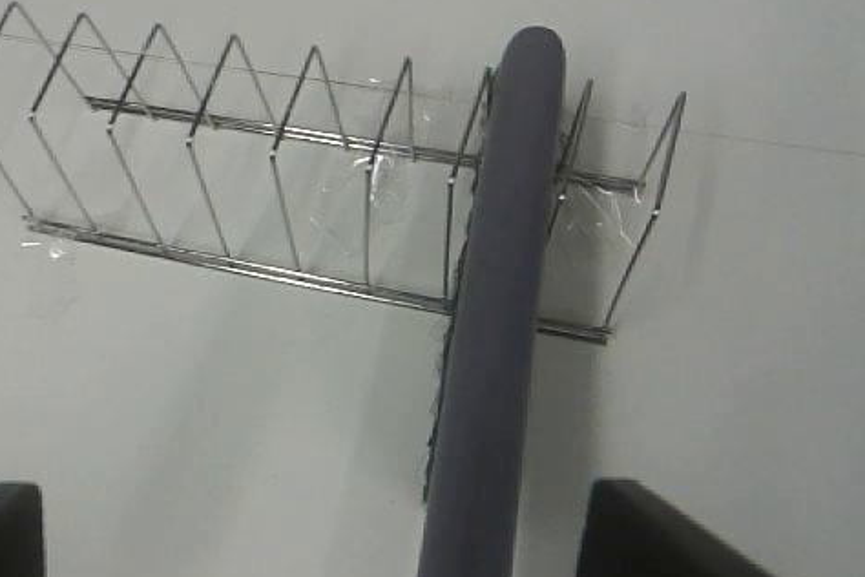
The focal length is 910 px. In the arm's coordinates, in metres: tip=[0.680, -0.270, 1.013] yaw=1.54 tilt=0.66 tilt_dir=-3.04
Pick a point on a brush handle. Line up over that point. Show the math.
Brush handle: at (493, 375)
Going straight down, the gripper lands at: (359, 573)
Offset right in the image ≈ 0.048 m
Offset up in the image ≈ 0.062 m
Image right, in the arm's axes = (cos(yaw), sin(yaw)) = (cos(1.54), sin(1.54)) = (0.031, 1.000)
Image up, in the arm's axes = (-sin(yaw), cos(yaw)) = (-1.000, 0.031)
Move = offset right × image right + offset up × image up = 0.048 × (0.031, 1.000) + 0.062 × (-1.000, 0.031) = (-0.061, 0.050) m
Target = tip + move = (0.680, -0.270) + (-0.061, 0.050) = (0.619, -0.220) m
Length of the move = √((-0.061)² + 0.050²) = 0.079 m
Lined up to begin with (within 0.02 m)? 0.079 ≥ 0.02, so no
